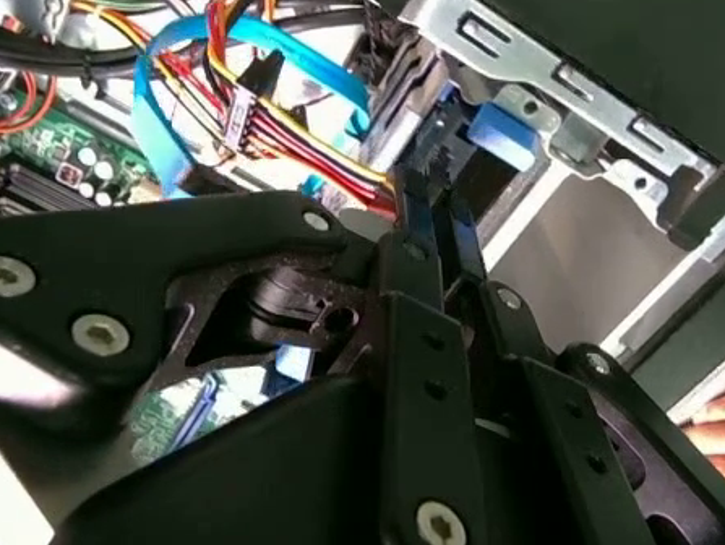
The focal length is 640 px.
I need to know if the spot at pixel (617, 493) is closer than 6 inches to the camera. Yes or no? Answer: yes
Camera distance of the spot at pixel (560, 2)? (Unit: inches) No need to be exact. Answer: It's 5 inches away.
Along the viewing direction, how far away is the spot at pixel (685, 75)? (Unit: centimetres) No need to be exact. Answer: Roughly 13 centimetres.
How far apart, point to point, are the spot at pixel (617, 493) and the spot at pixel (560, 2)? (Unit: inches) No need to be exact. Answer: About 4 inches.
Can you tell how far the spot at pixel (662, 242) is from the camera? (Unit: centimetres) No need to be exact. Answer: Looks like 20 centimetres.
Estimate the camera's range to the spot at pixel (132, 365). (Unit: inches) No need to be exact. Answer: That's 3 inches.
